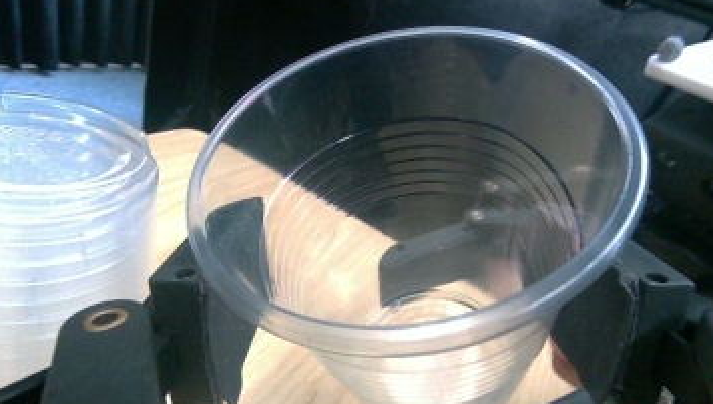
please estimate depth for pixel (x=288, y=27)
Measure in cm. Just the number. 135.7
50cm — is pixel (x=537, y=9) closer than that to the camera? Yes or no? No.
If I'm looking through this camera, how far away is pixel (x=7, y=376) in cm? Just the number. 9.4
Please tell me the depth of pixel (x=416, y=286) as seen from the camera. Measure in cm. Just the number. 15.7
